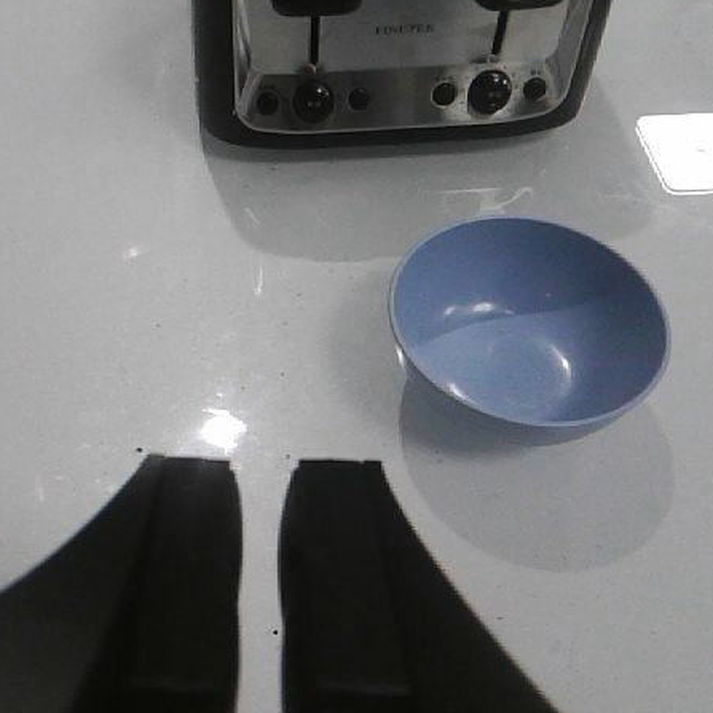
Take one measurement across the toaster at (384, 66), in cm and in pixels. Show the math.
True size ≈ 25.3 cm
Endpoints: (196, 66), (590, 66)
Apparent size = 590 - 196 = 394 px
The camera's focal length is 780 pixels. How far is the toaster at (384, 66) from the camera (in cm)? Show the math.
Distance from the camera = focal length × true size / apparent size = 780 × 25.3 / 394 = 50.1 cm
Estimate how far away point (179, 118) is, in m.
0.580
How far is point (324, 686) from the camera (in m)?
0.069
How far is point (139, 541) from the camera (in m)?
0.088
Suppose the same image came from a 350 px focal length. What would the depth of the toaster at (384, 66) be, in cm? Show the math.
Distance from the camera = focal length × true size / apparent size = 350 × 25.3 / 394 = 22.5 cm
